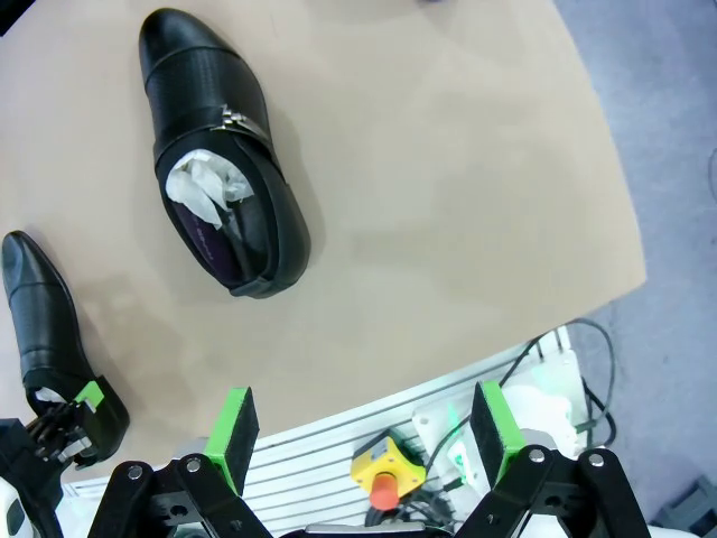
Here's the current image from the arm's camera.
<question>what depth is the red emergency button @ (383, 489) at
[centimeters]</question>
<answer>47.8cm, roughly.</answer>
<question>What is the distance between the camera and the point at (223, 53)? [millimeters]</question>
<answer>It's about 282mm away.</answer>
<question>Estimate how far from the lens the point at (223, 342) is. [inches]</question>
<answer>Its depth is about 14.9in.</answer>
